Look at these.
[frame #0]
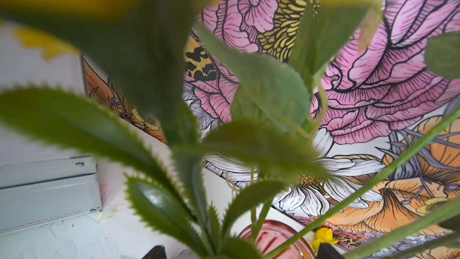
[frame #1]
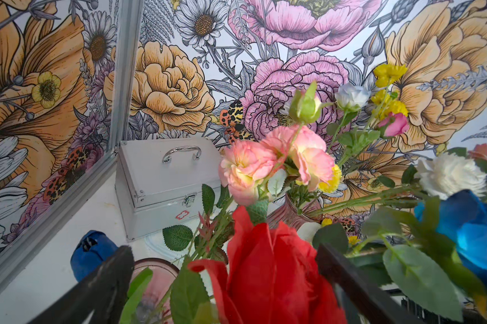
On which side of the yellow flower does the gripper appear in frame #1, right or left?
Right
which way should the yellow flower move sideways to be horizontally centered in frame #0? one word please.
Left
